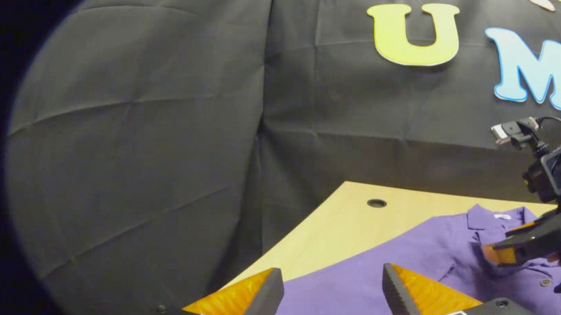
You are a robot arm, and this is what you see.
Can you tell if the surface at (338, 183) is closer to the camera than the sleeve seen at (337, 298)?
no
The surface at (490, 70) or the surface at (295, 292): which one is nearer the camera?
the surface at (295, 292)
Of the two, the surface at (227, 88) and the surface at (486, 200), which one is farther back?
the surface at (227, 88)
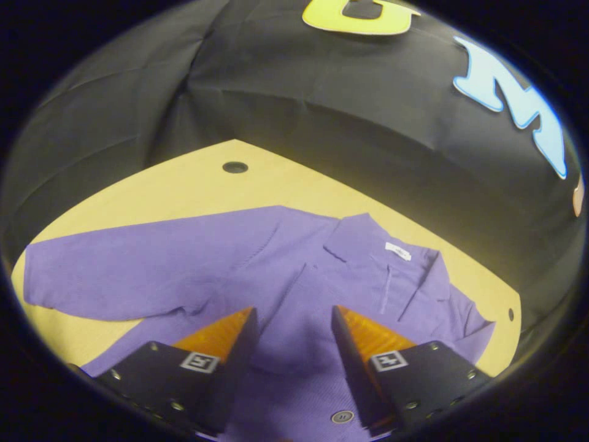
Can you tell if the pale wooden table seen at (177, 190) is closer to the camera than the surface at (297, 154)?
yes
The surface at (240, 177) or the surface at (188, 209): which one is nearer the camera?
the surface at (188, 209)
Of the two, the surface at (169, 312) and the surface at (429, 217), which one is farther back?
the surface at (429, 217)
